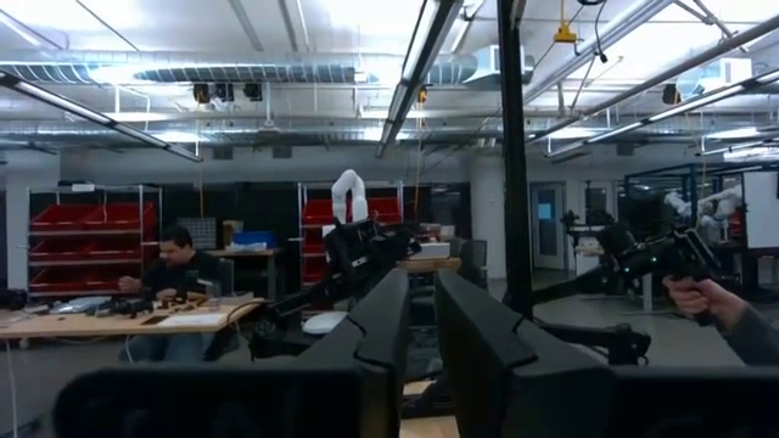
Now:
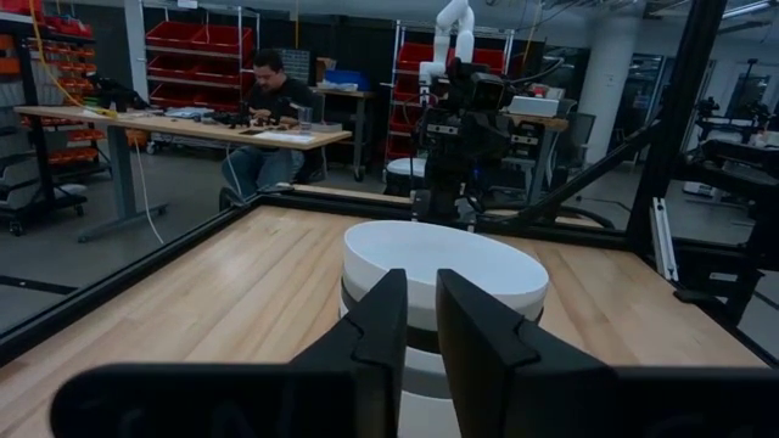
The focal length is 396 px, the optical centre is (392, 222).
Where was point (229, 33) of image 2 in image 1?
[129, 210]
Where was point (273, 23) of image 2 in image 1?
[175, 192]
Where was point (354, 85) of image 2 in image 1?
[263, 244]
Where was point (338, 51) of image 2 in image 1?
[244, 212]
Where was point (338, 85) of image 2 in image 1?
[247, 246]
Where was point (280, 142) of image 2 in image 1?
[188, 328]
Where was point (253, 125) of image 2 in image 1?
[157, 309]
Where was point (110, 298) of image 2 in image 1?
out of view
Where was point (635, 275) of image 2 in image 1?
hidden
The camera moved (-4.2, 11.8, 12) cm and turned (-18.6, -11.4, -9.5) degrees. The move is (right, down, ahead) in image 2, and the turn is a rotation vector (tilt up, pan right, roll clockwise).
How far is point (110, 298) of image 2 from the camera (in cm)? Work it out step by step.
Same point in image 1: out of view, so can't triangulate
Depth ≈ 42.4 cm
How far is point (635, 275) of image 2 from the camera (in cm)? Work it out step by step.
Same point in image 1: hidden, so can't triangulate
Depth ≈ 62.5 cm
